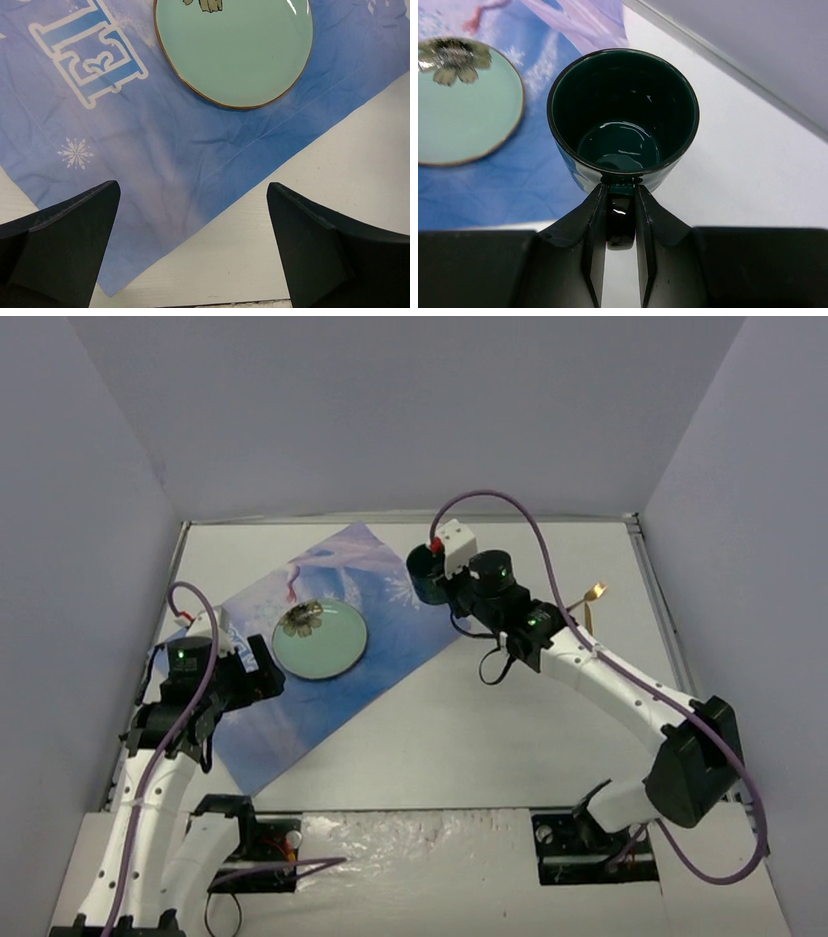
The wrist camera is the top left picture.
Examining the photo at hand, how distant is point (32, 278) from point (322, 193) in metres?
0.368

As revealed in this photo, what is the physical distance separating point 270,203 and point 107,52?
0.757ft

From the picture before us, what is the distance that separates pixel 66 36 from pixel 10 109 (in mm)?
92

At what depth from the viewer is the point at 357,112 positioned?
371 mm

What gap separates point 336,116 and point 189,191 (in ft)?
0.784

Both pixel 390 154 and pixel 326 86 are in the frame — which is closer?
pixel 326 86

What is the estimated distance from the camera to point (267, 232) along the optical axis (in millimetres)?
341

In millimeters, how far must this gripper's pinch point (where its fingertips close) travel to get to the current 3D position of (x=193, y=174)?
152

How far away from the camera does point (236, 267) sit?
1.086 ft

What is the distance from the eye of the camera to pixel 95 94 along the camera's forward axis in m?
0.264

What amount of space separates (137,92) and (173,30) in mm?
80

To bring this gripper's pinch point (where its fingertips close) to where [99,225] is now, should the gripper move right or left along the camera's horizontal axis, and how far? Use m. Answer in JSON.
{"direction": "left", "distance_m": 0.045}

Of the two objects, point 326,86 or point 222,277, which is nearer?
point 222,277

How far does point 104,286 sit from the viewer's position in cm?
28.1

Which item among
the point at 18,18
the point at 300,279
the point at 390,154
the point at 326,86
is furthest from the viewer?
the point at 390,154

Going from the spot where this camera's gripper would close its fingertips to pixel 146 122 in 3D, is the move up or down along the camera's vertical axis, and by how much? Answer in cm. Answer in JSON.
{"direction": "up", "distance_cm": 5.6}

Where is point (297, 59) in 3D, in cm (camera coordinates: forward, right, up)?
(31.7, 12.1, 12.5)

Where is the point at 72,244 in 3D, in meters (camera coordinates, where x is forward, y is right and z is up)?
(0.096, -0.051, -0.034)

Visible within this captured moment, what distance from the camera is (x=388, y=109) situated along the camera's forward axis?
0.389 m

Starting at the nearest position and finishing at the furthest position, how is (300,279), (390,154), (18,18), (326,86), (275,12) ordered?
(300,279) → (18,18) → (275,12) → (326,86) → (390,154)

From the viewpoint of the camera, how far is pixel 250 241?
0.334 meters

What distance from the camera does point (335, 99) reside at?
35.5cm

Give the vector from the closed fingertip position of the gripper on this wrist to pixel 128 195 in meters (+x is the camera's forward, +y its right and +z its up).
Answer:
(0.132, -0.077, -0.025)

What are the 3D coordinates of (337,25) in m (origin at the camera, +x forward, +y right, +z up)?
(0.347, 0.190, 0.186)

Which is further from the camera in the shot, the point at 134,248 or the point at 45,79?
the point at 134,248

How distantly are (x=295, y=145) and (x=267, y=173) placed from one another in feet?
0.186

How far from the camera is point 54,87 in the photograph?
25.3 centimetres
